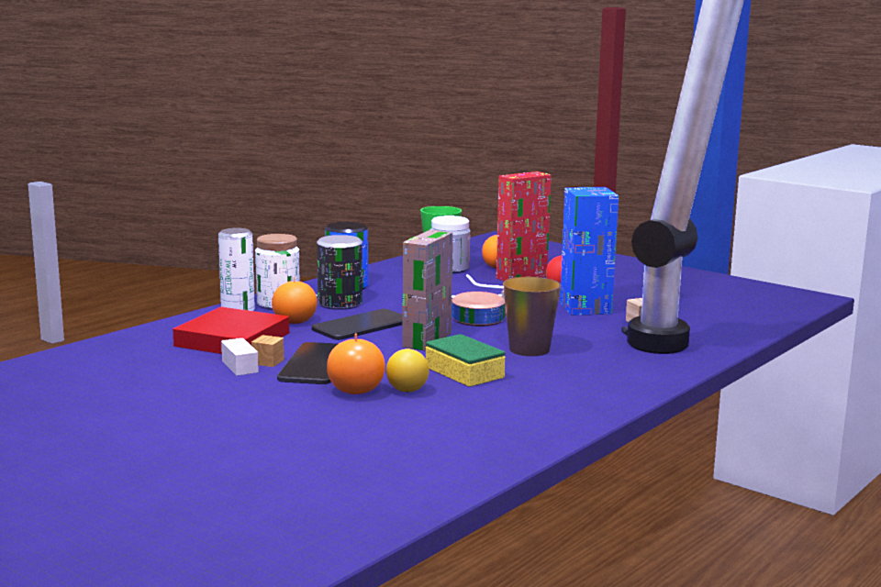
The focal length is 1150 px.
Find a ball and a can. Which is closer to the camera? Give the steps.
Ball: at (407, 371), depth: about 148.8 cm
Can: at (340, 271), depth: about 186.1 cm
Compare the depths: 148.8 < 186.1
Answer: ball
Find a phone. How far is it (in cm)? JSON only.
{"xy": [359, 324], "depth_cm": 177.9}
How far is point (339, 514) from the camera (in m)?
1.178
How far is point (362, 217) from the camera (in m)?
5.272
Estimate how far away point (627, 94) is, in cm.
486.2
